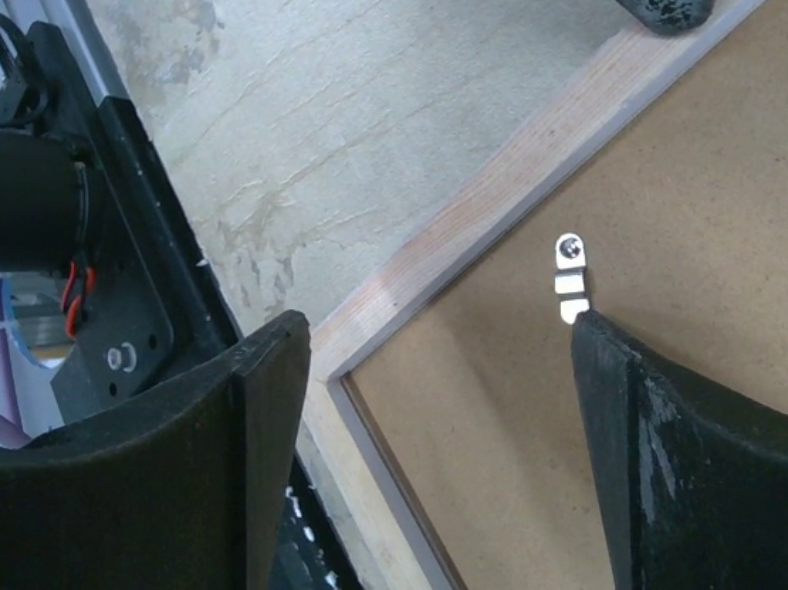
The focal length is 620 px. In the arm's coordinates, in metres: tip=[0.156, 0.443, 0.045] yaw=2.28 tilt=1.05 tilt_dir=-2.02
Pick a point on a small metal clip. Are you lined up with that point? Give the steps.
Small metal clip: at (567, 250)
Spot straight below the gripper: (492, 317)
Offset right in the image ≈ 0.023 m
Offset up in the image ≈ 0.017 m
Image right, in the arm's axes = (cos(yaw), sin(yaw)) = (cos(2.28), sin(2.28)) = (-0.651, 0.759)
Image up, in the arm's axes = (-sin(yaw), cos(yaw)) = (-0.759, -0.651)
Move = offset right × image right + offset up × image up = 0.023 × (-0.651, 0.759) + 0.017 × (-0.759, -0.651) = (-0.028, 0.006) m
New position = tip + move = (0.156, 0.443) + (-0.028, 0.006) = (0.128, 0.449) m
Distance to move = √((-0.028)² + 0.006²) = 0.029 m
Lined up (within 0.02 m)? 0.029 ≥ 0.02, so no
